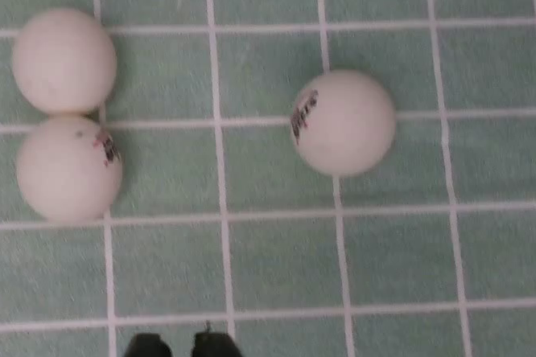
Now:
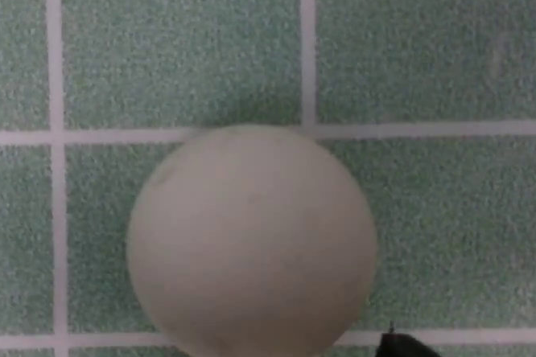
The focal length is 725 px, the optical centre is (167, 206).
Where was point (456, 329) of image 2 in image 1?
[168, 120]
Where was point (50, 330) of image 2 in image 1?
out of view
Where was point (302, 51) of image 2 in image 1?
out of view
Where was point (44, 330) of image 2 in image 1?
out of view
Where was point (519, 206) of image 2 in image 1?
[192, 63]
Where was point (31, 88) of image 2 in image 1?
out of view
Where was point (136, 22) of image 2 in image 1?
out of view
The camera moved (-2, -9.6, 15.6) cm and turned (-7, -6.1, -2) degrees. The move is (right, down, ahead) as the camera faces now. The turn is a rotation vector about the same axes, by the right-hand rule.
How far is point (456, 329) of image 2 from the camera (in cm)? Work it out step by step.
Same point in image 1: (168, 120)
Lens distortion: small
With the camera's turn undone = (168, 120) rotated by (7, 6.1, 2) degrees = (251, 29)
Parallax in y = 29 − 329 = -300 px
Pixels from centre = 29 − 206 = -177 px
Depth = (focal length × move down − pixels from centre × move ahead) / parallax = (725 × (-9.6) − (-177) × 15.6) / (-300) = (-6960 − (-2761.2)) / (-300) = -4198.8 / (-300) = 14.0 cm
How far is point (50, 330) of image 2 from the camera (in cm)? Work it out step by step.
Same point in image 1: out of view, so can't triangulate
Depth by eye ≈ 13.8 cm
